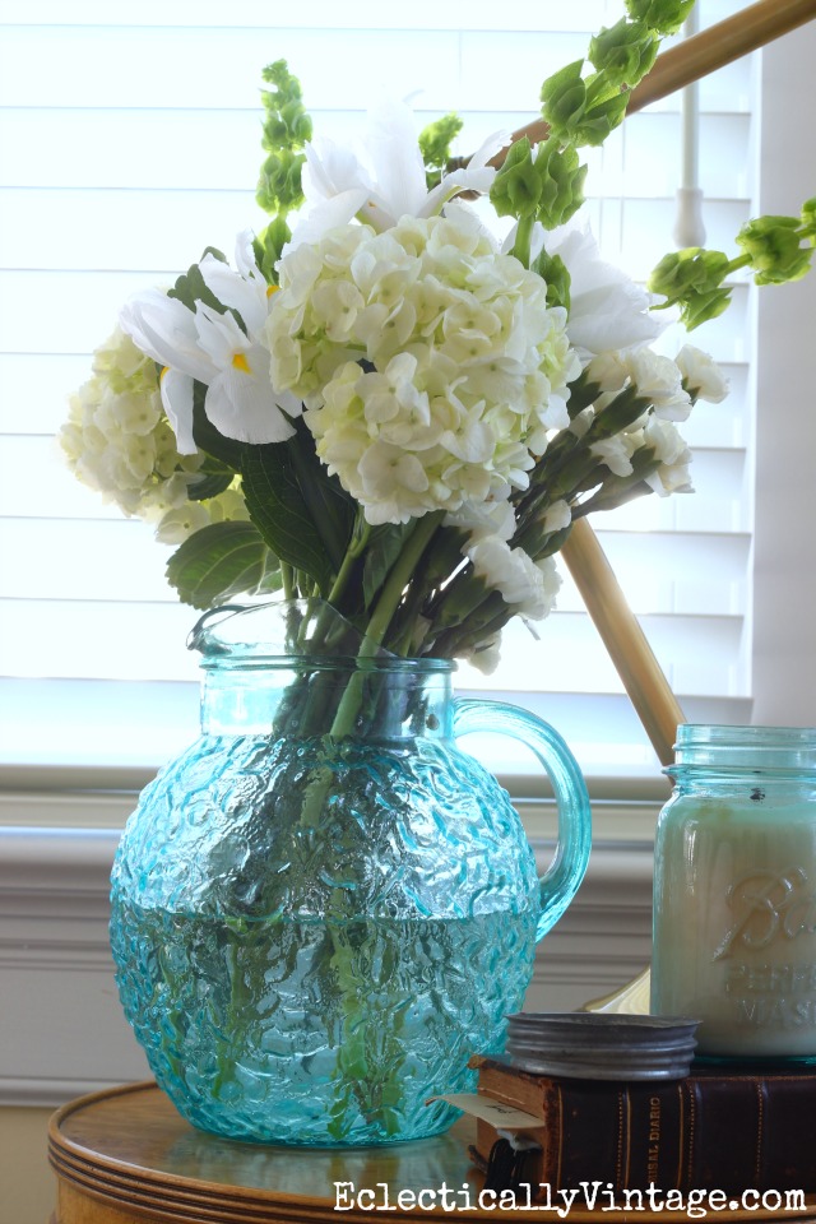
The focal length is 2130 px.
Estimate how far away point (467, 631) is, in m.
0.928
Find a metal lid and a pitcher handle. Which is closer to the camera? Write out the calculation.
Metal lid: pixel (602, 1046), depth: about 80.3 cm
Pitcher handle: pixel (564, 794), depth: about 97.7 cm
Depths: 80.3 < 97.7
Answer: metal lid
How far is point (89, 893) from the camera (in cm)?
125.3
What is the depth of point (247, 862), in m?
0.870
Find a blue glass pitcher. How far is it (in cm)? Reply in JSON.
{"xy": [333, 888], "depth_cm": 86.0}
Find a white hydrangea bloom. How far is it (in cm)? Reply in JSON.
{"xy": [420, 362], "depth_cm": 80.3}
